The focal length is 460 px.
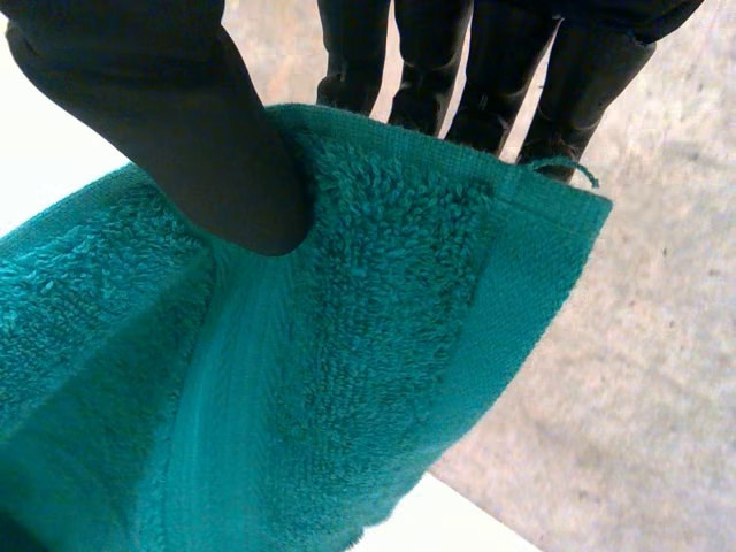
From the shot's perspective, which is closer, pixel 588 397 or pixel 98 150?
pixel 588 397

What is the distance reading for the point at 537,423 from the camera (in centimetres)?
64.0

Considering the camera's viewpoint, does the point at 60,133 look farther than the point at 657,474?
Yes

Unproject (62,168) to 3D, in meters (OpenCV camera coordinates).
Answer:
(-0.545, -0.187, 0.811)

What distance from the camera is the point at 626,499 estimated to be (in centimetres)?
59.9

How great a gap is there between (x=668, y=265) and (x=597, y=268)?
3.23 inches

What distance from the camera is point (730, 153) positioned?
544 millimetres

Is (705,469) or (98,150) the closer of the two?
(705,469)

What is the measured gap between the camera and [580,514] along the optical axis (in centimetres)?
62.2

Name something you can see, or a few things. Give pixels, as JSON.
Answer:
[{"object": "towel", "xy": [346, 381]}]

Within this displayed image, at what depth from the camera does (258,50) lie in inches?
31.79

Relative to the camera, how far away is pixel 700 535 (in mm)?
567

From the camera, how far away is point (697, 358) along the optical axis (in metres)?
0.564

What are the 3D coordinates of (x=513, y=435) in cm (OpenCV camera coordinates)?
(21.6, 23.6, 65.3)

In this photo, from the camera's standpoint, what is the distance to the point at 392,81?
0.710 metres

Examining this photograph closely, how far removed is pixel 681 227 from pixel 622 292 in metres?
0.106

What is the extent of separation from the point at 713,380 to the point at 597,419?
5.70 inches

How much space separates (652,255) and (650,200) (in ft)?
0.234
